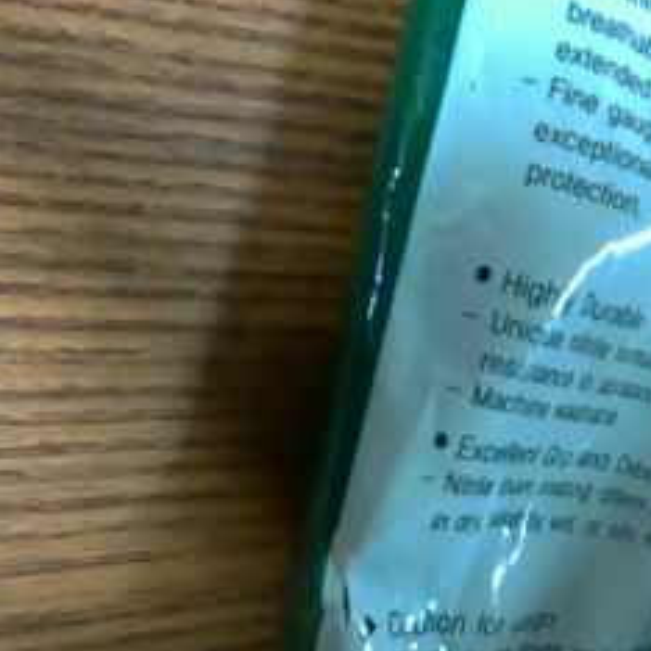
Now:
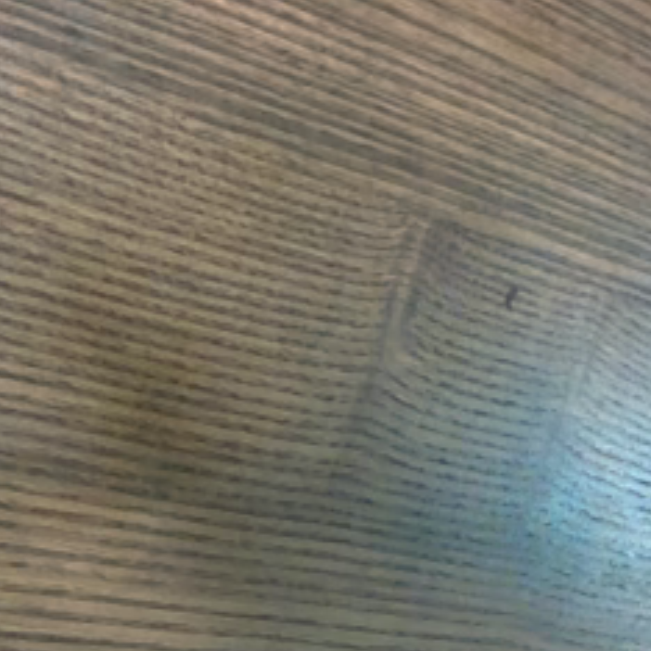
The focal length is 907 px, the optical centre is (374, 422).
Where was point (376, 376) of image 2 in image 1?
out of view
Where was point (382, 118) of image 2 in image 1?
out of view
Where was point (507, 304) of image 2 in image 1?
out of view
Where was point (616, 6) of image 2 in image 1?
out of view
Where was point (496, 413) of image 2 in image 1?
out of view
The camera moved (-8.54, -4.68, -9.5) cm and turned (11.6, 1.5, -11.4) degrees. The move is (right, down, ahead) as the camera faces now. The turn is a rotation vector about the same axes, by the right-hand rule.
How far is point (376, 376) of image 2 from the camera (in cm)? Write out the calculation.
Same point in image 1: out of view, so can't triangulate
Depth by eye: about 13.7 cm
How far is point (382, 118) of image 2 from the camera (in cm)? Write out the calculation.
Same point in image 1: out of view, so can't triangulate
Depth by eye: about 13.0 cm
